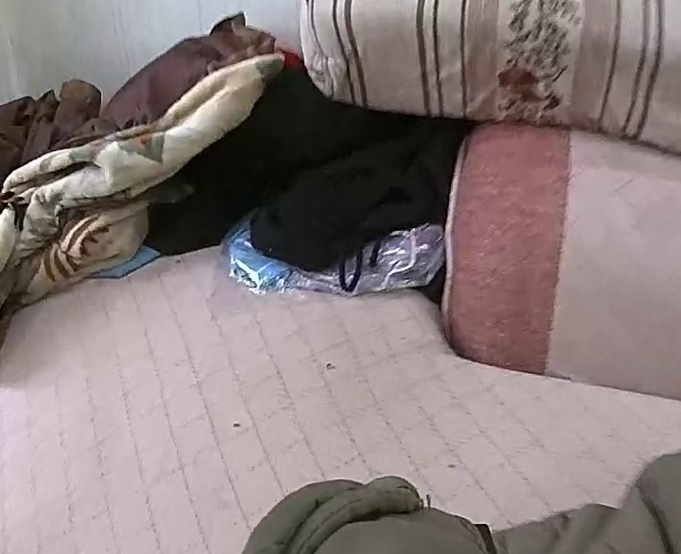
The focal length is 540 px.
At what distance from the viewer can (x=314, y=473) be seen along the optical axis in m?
0.378

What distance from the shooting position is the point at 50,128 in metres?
0.706

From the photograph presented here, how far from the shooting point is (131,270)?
595 mm

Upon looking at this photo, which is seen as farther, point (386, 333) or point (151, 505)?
point (386, 333)

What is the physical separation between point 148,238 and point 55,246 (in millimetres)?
113

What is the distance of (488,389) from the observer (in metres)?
0.451

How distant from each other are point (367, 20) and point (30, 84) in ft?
2.433

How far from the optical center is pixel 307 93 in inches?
22.90

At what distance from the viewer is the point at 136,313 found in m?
0.539

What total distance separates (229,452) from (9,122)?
65.1 centimetres

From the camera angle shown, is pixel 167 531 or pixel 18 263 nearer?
pixel 167 531

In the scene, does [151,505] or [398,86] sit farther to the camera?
[398,86]

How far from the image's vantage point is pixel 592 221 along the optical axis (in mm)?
430

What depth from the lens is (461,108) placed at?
0.499 m

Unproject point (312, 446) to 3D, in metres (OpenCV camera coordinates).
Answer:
(-0.022, 0.128, 0.397)

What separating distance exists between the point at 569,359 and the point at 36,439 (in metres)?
0.496

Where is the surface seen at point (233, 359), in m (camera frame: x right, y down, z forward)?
(-0.096, 0.071, 0.474)

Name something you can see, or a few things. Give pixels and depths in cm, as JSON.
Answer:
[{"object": "striped quilt", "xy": [629, 15], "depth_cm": 37.2}]
